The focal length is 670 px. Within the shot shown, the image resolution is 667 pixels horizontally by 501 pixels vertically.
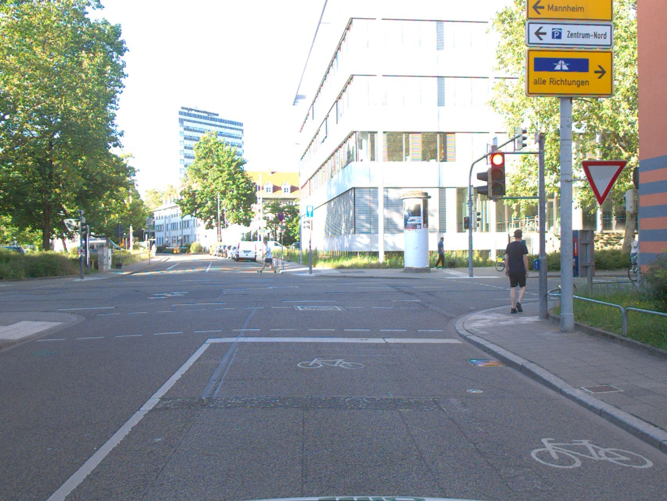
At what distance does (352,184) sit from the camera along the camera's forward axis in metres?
46.9

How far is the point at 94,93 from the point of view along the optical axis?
33.0m

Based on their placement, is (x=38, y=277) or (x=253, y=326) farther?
(x=38, y=277)

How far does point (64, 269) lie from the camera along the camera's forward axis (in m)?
37.2

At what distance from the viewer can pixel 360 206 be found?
4716 cm

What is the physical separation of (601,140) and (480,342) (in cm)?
3342

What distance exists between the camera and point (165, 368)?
8.74 metres

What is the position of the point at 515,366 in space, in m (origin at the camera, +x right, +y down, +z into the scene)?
(2.48, 1.51, 9.17)

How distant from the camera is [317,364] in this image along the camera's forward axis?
8.94 metres

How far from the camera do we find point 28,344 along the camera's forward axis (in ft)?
38.8

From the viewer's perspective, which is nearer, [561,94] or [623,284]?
[561,94]

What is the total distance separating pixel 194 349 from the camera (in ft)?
33.8

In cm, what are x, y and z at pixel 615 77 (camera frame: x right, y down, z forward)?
(470, -274, 1118)

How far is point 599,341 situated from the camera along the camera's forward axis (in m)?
10.1

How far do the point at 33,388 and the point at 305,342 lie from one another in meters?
4.34

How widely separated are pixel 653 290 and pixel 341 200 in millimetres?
42431

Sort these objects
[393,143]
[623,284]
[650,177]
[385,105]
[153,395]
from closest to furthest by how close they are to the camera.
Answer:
[153,395]
[623,284]
[650,177]
[385,105]
[393,143]

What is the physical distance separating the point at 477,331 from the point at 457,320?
6.68 feet

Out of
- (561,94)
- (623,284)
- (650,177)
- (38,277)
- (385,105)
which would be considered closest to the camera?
(561,94)

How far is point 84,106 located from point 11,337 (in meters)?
21.6

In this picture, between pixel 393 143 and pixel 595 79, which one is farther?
pixel 393 143

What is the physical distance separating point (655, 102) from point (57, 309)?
1609 centimetres

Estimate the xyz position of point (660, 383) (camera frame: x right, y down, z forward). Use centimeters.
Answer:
(360, 138, 739)
